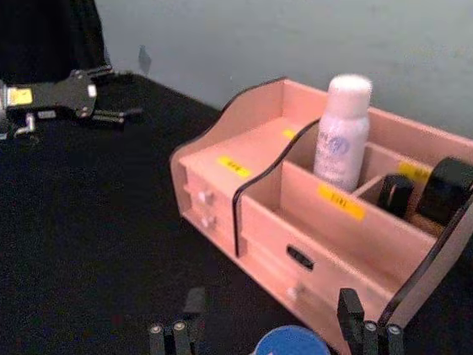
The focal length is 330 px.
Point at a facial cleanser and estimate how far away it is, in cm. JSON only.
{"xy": [343, 130], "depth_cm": 28.3}
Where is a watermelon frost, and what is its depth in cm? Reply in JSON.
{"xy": [287, 350], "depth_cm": 23.0}
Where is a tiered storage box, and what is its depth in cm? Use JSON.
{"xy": [266, 217], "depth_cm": 29.9}
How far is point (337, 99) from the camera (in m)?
0.28
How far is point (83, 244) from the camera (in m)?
0.39
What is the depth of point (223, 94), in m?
0.69
